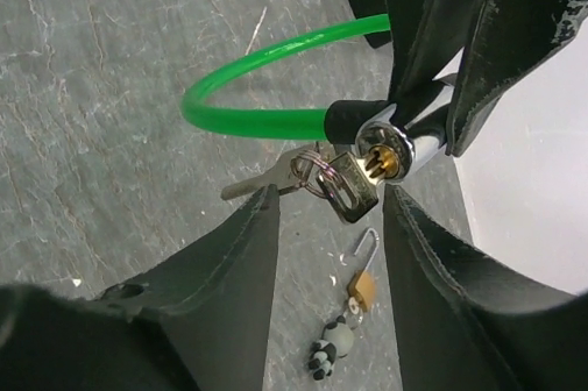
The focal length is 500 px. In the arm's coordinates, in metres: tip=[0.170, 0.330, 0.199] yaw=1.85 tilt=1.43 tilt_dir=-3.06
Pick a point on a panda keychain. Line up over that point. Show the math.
Panda keychain: pixel (332, 347)
Going straight down, the gripper lands at: (331, 194)
Gap right in the image ~ 0.241 m
Gap up in the image ~ -0.030 m
Image right, in the arm's axes = (cos(yaw), sin(yaw)) = (cos(1.85), sin(1.85)) = (-0.276, 0.961)
Image up, in the arm's axes = (-sin(yaw), cos(yaw)) = (-0.961, -0.276)
Move = gap right * image right + gap up * image up = 0.241 * (-0.276, 0.961) + (-0.030) * (-0.961, -0.276) = (-0.038, 0.240) m
Target = tip + move = (0.170, 0.330) + (-0.038, 0.240) = (0.132, 0.570) m
Length of the move = sqrt((-0.038)**2 + 0.240**2) = 0.243 m
Lined up already (within 0.02 m)? 0.243 >= 0.02, so no
